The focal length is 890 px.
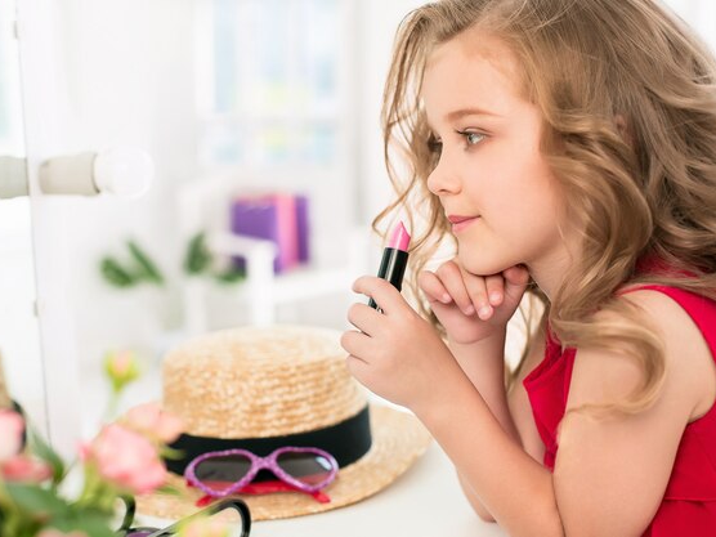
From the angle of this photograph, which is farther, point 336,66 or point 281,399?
point 336,66

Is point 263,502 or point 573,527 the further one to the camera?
point 263,502

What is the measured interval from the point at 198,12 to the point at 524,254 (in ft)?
8.32

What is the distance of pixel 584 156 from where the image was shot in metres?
0.69

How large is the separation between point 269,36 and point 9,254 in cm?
251

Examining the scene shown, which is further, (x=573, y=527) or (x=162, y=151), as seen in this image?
(x=162, y=151)

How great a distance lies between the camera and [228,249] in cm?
288

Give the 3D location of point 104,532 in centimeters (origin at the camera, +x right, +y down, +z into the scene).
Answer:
(-10, 10, 35)

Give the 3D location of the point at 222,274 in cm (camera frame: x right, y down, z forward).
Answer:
(-45, 2, 296)

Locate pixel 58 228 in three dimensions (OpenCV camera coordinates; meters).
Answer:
(-0.29, -0.04, 0.84)

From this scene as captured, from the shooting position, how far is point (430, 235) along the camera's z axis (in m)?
0.94

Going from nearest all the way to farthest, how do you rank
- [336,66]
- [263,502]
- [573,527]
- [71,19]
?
[573,527] → [263,502] → [71,19] → [336,66]

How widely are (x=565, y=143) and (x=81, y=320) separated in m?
2.39

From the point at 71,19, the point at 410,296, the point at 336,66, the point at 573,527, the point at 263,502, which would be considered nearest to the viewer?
the point at 573,527

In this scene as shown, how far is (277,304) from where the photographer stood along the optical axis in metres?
2.98

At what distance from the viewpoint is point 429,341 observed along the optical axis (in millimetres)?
728

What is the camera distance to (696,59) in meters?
0.76

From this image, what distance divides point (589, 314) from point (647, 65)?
0.67 feet

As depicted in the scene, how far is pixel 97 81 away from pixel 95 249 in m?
0.53

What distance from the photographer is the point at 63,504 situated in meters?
0.35

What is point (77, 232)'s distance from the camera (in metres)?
2.75

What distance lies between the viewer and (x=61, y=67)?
8.59ft

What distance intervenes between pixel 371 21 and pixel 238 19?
49cm
